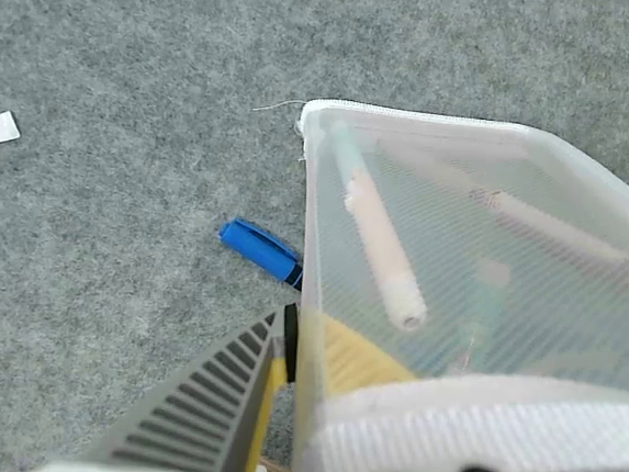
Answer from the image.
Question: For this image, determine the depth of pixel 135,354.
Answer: 242 millimetres

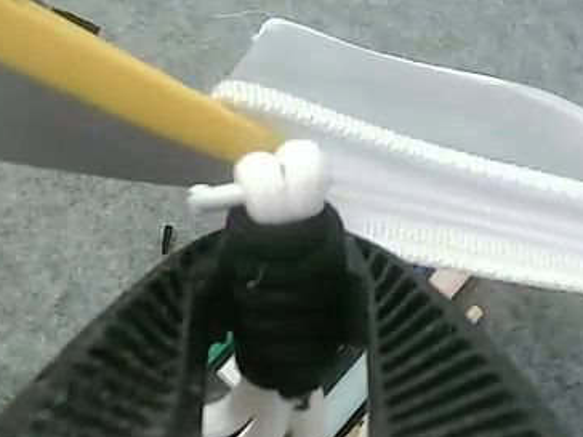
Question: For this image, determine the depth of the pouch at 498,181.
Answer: 158 millimetres

